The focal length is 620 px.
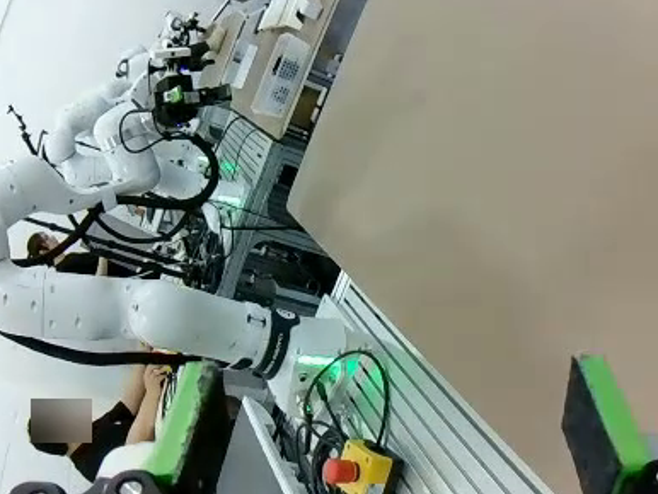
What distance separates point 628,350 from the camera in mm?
417

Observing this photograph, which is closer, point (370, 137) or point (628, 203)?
point (628, 203)

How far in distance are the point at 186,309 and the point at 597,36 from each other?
0.73m

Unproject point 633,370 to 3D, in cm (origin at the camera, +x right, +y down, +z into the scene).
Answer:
(22.1, 9.4, 40.8)

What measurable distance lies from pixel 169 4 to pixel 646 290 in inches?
148.95

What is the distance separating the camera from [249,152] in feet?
7.78

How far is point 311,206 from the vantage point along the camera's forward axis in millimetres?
1091

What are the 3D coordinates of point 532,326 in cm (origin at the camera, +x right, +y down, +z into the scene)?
(17.8, 7.1, 51.9)

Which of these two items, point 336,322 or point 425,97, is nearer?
point 425,97

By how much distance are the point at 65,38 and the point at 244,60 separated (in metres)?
1.51

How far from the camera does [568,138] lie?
537mm

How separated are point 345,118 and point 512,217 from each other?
0.54 metres

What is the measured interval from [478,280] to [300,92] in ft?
5.24

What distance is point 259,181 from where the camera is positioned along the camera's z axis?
85.74 inches

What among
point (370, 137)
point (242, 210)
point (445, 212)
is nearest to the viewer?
point (445, 212)

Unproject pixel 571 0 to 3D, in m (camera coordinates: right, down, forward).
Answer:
(0.255, -0.260, 0.580)

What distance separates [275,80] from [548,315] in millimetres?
1953

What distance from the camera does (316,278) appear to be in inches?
103.17

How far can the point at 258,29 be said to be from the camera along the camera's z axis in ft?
9.07

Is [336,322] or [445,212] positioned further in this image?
[336,322]

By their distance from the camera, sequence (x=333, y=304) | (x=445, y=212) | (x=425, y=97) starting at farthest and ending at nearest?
1. (x=333, y=304)
2. (x=425, y=97)
3. (x=445, y=212)

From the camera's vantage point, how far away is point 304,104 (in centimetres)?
211.7

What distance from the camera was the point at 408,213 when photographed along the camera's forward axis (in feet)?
2.54
